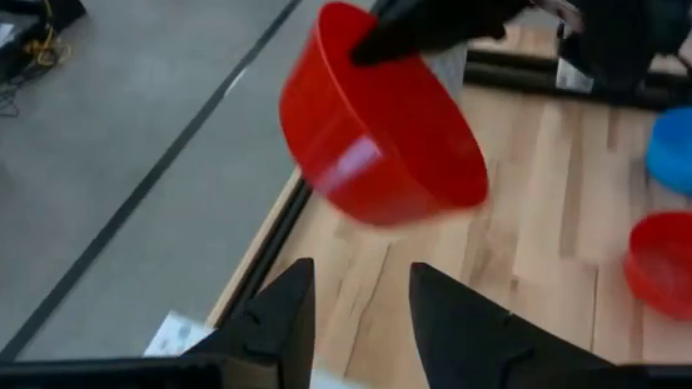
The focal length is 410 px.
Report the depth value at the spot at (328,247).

0.512 meters

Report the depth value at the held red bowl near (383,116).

0.238 meters

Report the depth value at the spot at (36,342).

1.360 meters

